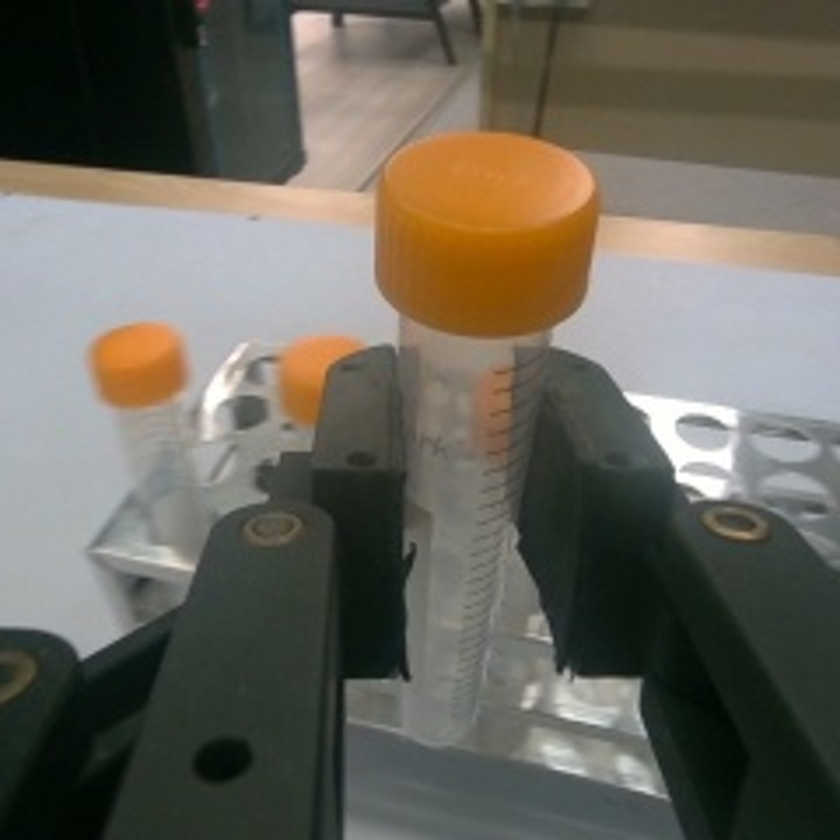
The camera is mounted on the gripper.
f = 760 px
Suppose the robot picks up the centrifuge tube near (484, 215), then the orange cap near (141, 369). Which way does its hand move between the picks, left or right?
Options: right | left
left
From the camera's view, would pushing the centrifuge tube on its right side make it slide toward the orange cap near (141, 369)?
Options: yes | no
yes
